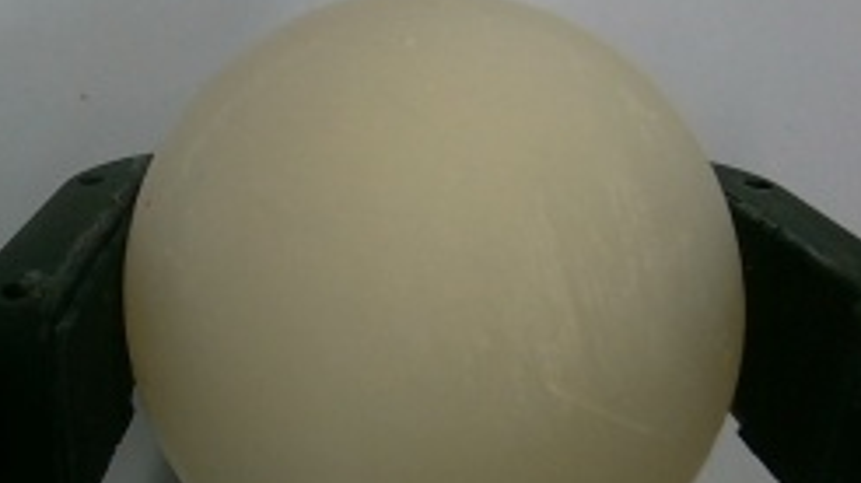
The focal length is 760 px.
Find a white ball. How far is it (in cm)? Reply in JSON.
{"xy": [435, 278], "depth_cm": 6.9}
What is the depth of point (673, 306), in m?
0.07
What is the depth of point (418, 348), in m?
0.07
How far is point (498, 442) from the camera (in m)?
0.07
